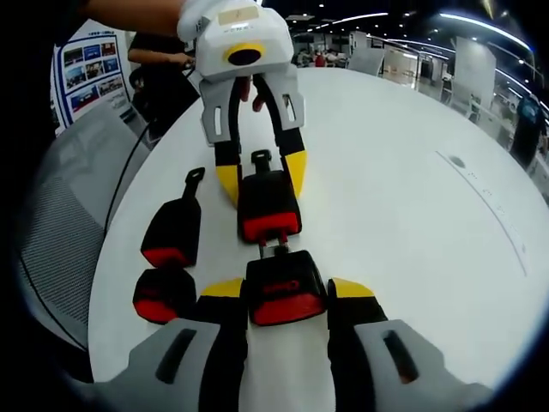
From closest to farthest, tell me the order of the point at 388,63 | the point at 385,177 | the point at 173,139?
the point at 385,177 → the point at 173,139 → the point at 388,63

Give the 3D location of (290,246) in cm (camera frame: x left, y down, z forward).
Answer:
(-0.9, 3.9, 15.5)

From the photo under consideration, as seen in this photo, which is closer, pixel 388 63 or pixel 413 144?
pixel 413 144

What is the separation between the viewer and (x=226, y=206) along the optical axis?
0.197 m

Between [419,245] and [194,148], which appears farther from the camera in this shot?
[194,148]

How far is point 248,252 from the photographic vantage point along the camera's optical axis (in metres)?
0.154

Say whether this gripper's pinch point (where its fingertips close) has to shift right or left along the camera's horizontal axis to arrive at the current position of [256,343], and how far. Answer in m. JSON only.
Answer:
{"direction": "left", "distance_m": 0.021}

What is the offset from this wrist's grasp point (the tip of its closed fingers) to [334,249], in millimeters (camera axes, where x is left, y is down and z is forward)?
(-42, -21, 22)

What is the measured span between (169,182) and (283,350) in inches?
10.64

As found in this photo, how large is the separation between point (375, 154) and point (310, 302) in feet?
0.759

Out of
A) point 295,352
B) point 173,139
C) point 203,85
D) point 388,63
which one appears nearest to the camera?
point 295,352

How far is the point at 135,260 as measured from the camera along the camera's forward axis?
152 millimetres

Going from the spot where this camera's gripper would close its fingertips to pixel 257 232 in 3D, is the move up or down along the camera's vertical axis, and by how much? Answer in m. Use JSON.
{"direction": "up", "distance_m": 0.036}

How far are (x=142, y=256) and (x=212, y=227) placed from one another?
3.78 inches

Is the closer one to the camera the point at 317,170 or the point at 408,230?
the point at 408,230

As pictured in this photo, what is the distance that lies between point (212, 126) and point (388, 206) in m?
0.195

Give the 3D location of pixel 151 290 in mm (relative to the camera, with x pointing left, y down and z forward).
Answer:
(98, 67, 99)

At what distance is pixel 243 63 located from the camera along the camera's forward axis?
10.0cm

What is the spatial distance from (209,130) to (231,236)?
10.3 cm

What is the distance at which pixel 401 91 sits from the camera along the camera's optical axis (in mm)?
622

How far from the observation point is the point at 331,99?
1.496 feet

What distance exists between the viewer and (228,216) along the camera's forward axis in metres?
0.186

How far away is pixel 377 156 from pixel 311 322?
0.236 meters

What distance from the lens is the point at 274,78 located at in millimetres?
138

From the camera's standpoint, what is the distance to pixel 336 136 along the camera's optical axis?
0.288 meters

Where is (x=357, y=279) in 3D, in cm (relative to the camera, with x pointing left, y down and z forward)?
(-6.1, 6.2, 12.6)

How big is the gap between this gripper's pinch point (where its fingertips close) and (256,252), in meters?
0.042
